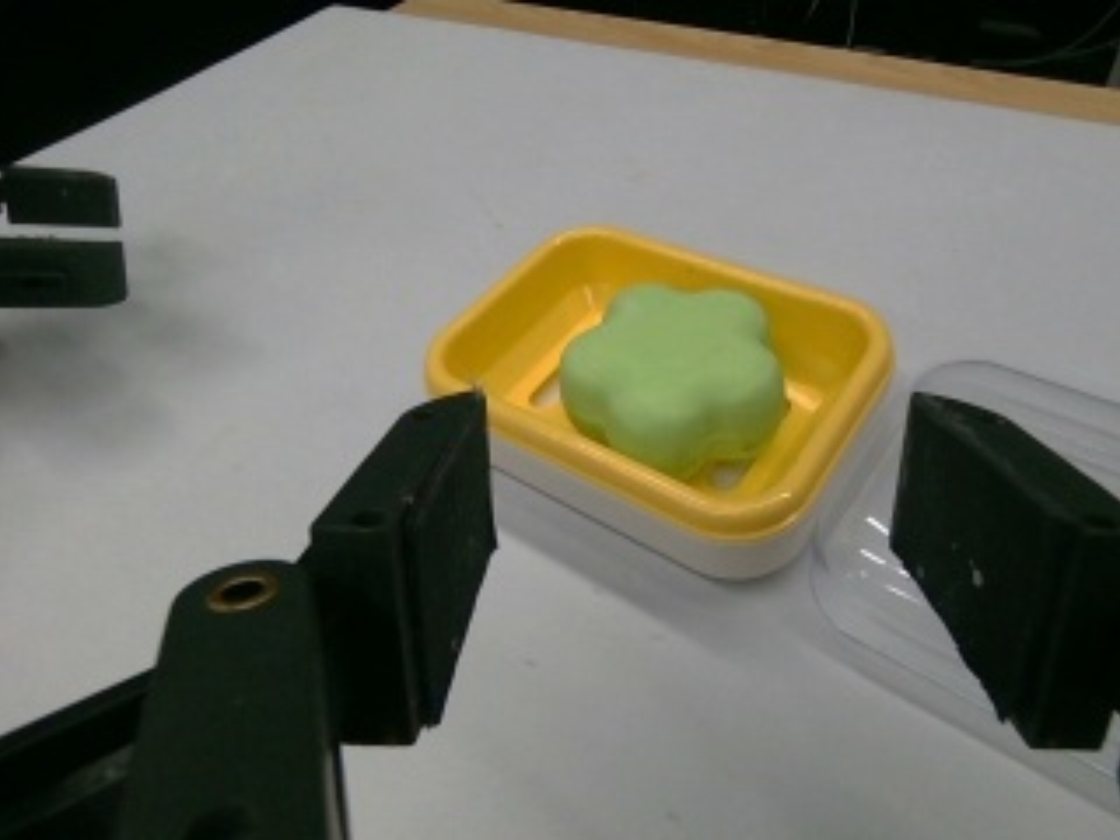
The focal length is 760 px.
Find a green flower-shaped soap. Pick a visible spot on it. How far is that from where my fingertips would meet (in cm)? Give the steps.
Where the fingertips would meet: at (689, 464), depth ≈ 11.2 cm
Green flower-shaped soap: at (677, 372), depth ≈ 20.8 cm
Forward = object depth - fingertip depth = 20.8 - 11.2 = 9.6 cm
Right of the fingertips ≈ 0.4 cm
Down from the fingertips ≈ -1.9 cm
Straight-line distance = √(forward² + right² + down²) = √(9.6² + 0.4² + (-1.9)²) = 9.8 cm
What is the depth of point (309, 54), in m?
0.527
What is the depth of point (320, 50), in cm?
52.8
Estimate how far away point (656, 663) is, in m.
0.201
